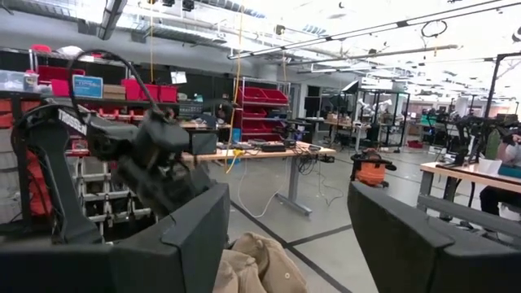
the cloth at <257, 264> alignment move from the gripper's centerline: Left: 0.7 inches; down: 11.7 inches.
jaw tips to the cloth at <257, 264> forward along the tool axis: 10.2 inches.
